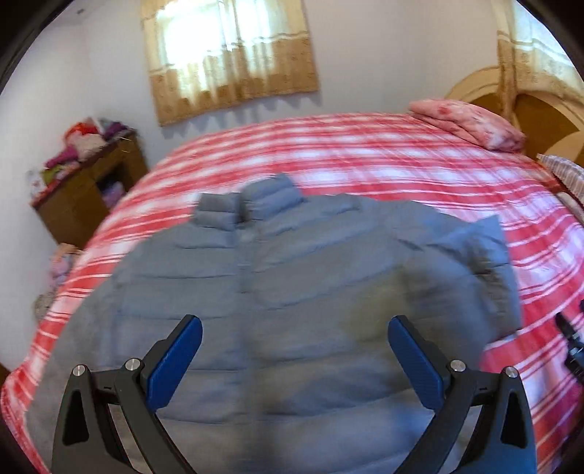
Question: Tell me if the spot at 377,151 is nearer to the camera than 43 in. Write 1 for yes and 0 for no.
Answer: 1

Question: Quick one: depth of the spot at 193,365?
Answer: 8.0 in

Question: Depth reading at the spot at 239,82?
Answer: 58.2 in

